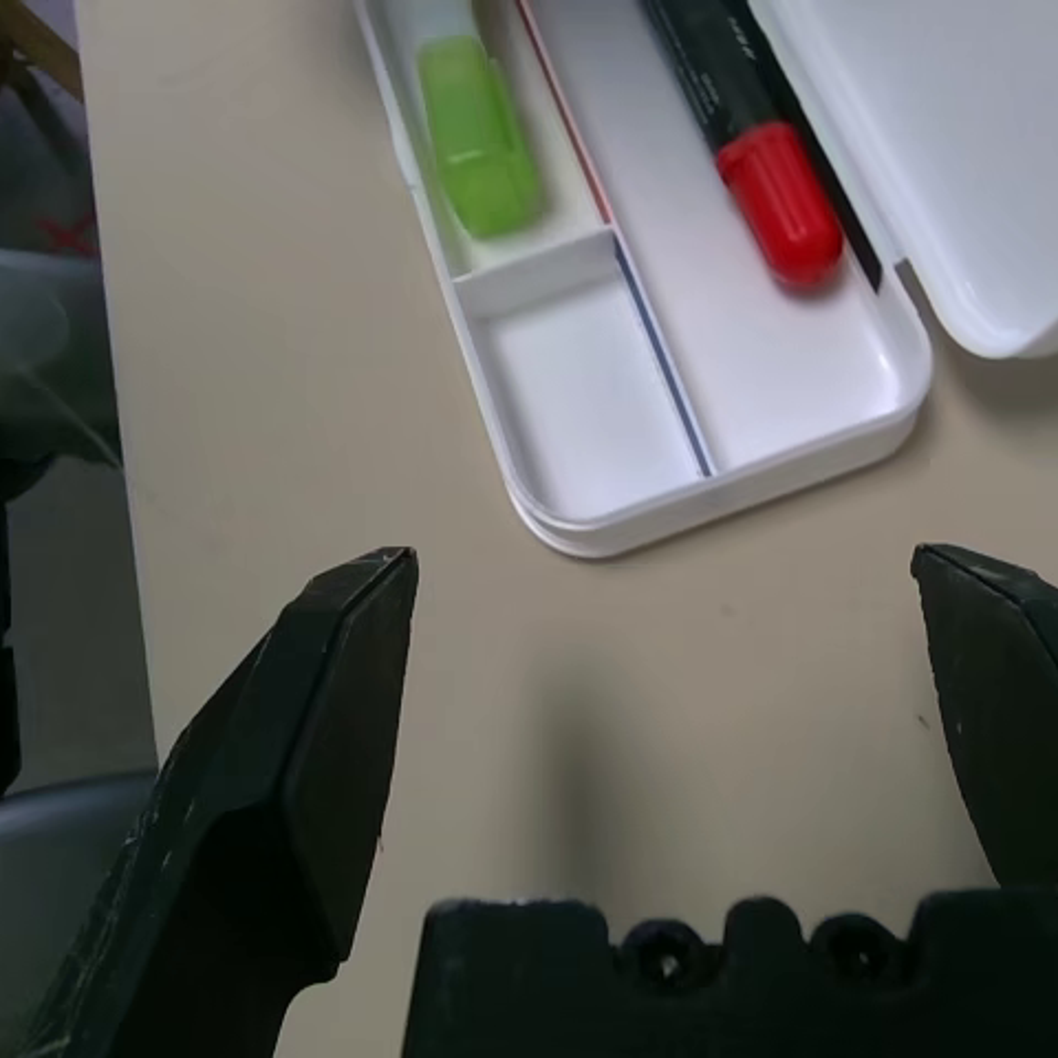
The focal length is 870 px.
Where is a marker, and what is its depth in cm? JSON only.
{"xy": [761, 159], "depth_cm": 18.0}
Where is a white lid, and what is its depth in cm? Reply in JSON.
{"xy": [1045, 148], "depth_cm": 14.4}
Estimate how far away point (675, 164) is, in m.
0.20
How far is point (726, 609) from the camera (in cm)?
16.7
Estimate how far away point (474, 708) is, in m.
0.17
